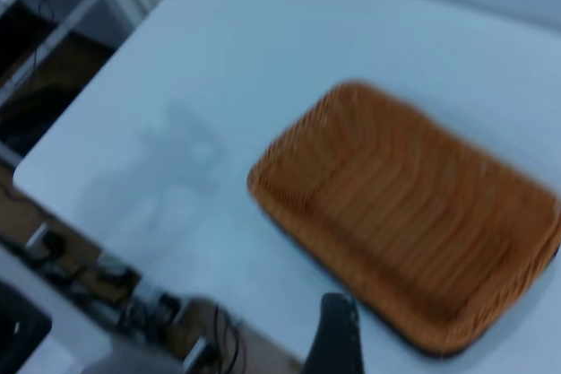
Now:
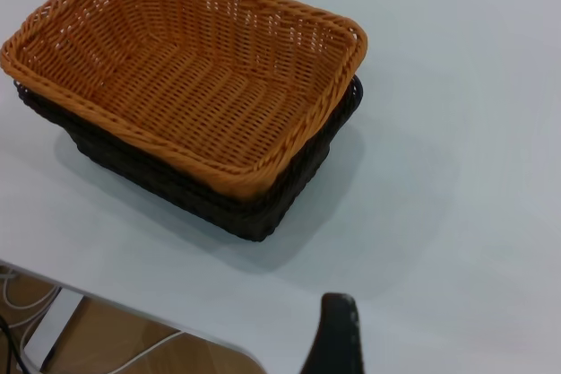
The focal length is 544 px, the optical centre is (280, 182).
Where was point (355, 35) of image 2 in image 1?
[558, 213]
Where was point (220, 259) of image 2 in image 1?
[407, 366]
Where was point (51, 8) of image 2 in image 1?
[286, 138]
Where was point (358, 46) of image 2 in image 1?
[560, 223]
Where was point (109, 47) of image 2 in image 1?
[328, 156]
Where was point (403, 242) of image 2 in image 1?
out of view
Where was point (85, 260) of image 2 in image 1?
[298, 341]
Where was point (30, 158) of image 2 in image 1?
[259, 237]
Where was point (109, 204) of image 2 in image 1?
[318, 292]
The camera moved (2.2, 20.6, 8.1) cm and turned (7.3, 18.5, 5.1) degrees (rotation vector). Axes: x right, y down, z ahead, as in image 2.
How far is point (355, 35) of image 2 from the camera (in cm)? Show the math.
In image 1: (558, 213)
Lens distortion: small
Corrected for the turn = (558, 213) rotated by (-7.3, -18.5, -5.1) degrees = (368, 262)
Disparity in y = 262 − 35 = 227 px
Pixels from centre = 262 − 182 = 80 px
Depth = (focal length × move down − pixels from centre × move ahead) / disparity = (544 × 20.6 − 80 × 8.1) / 227 = (11206.4 − 648) / 227 = 10558.4 / 227 = 46.5 cm
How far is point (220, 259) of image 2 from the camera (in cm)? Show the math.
In image 1: (407, 366)
Lens distortion: small
Corrected for the turn = (407, 366) rotated by (-7.3, -18.5, -5.1) degrees = (250, 436)
Disparity in y = 436 − 259 = 177 px
Pixels from centre = 436 − 182 = 254 px
Depth = (focal length × move down − pixels from centre × move ahead) / disparity = (544 × 20.6 − 254 × 8.1) / 177 = (11206.4 − 2057.4) / 177 = 9149 / 177 = 51.7 cm
